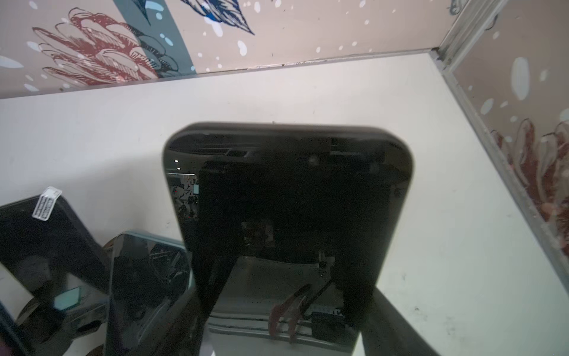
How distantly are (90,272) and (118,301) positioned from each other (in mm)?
68

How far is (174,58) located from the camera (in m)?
0.426

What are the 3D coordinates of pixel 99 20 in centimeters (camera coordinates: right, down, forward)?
(-33.3, -26.1, 36.0)

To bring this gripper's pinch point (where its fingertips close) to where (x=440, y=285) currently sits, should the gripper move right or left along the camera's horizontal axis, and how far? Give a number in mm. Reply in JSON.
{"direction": "right", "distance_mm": 199}

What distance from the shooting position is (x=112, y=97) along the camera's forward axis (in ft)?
1.335

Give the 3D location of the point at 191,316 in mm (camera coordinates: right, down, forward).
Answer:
(-37, 52, 79)

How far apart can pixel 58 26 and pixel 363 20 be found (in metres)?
0.569

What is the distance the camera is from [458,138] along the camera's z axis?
1.112 feet

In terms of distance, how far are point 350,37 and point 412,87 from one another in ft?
0.528

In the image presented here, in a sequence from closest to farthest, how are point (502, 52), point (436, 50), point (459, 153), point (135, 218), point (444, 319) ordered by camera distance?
point (444, 319) → point (135, 218) → point (459, 153) → point (502, 52) → point (436, 50)

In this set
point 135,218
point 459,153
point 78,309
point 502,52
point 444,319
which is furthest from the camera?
point 502,52

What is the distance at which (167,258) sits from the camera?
0.161 metres

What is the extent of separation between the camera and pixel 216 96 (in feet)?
1.308

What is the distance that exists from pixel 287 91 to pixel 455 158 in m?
0.309

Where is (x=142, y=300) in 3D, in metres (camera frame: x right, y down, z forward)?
(-0.118, 0.099, 0.167)

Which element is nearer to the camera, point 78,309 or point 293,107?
point 78,309

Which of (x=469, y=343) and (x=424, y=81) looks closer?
(x=469, y=343)

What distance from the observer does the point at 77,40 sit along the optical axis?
0.382 m

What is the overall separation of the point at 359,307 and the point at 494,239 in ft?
1.062

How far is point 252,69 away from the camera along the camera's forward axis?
45.0 cm

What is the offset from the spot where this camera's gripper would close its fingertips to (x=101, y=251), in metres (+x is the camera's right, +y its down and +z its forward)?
(-0.185, 0.022, 0.109)

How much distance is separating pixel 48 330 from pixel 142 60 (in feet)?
1.448

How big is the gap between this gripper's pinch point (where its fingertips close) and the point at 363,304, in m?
0.036

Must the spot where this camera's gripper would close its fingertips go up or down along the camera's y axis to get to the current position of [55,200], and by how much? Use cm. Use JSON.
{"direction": "up", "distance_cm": 3.0}

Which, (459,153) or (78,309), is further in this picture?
(459,153)

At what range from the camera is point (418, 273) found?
0.260 meters

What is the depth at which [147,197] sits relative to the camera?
31.6 centimetres
